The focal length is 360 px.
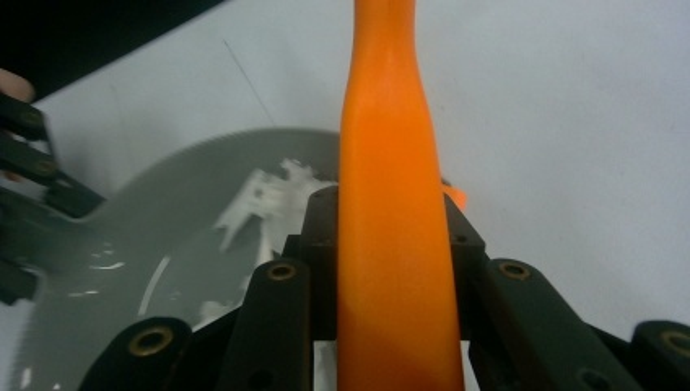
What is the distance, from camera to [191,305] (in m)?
0.169

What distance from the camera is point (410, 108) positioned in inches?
3.41

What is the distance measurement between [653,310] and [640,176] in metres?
0.055

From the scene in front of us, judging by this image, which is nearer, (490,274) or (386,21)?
(490,274)

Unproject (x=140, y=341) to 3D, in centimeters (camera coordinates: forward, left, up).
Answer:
(5.8, 3.3, -2.4)

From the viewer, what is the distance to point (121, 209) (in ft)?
0.556

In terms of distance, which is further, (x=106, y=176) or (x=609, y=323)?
(x=106, y=176)

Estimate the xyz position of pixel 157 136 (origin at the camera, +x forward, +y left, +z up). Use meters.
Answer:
(0.232, 0.123, 0.039)

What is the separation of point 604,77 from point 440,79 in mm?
78

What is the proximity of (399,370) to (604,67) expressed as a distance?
18.8 centimetres

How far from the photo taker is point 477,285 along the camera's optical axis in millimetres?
74

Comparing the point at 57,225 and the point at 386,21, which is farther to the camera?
the point at 57,225

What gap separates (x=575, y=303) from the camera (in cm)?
13.2

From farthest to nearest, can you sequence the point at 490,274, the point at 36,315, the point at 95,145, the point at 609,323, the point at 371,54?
the point at 95,145 > the point at 36,315 > the point at 609,323 > the point at 371,54 > the point at 490,274

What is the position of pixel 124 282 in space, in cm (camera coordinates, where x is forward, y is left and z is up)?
(17.7, 11.1, -4.4)

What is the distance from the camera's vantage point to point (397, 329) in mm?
67

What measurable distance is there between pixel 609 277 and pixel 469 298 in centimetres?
9.2

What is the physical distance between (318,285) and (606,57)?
19.1 centimetres

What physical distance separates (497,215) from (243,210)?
124 mm

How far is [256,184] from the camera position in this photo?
0.186m

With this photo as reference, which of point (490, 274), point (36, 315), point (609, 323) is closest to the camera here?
point (490, 274)

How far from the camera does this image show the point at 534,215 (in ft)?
0.492

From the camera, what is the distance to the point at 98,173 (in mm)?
228
